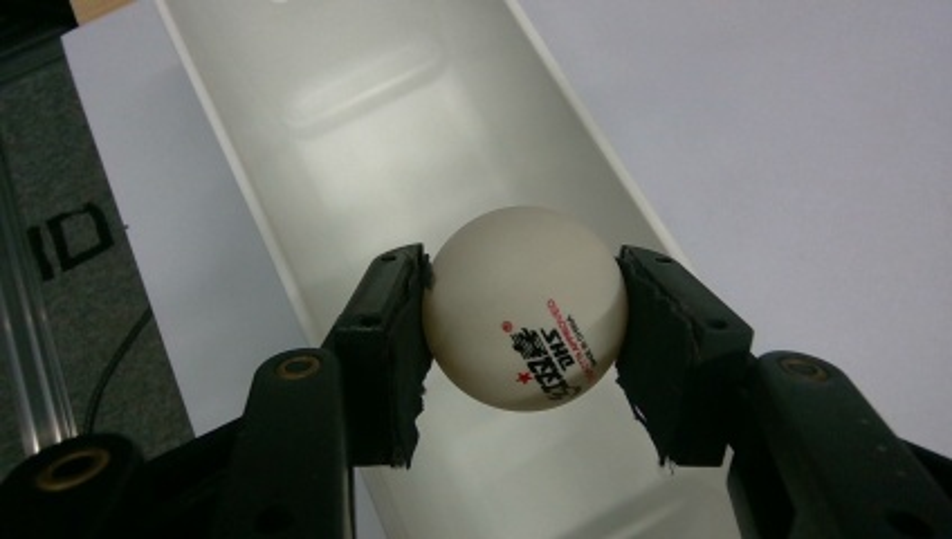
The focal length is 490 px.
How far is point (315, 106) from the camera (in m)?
0.239
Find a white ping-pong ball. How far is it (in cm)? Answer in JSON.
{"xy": [524, 306], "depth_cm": 8.6}
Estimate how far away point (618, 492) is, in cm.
19.5
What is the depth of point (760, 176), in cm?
22.0
